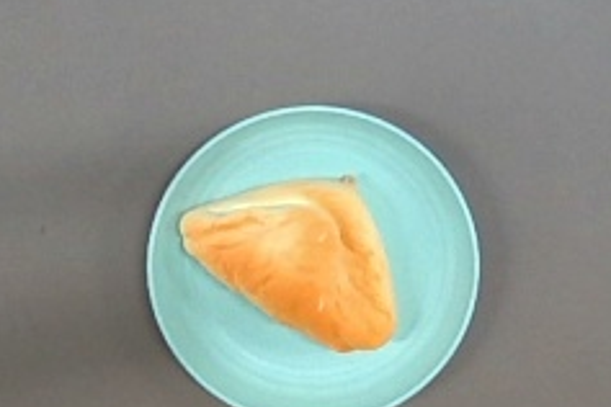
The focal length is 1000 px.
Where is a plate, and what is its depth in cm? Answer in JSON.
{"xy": [261, 367], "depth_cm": 61.7}
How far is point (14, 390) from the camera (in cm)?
63.3
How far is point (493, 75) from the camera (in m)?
0.603
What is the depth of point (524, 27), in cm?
59.8
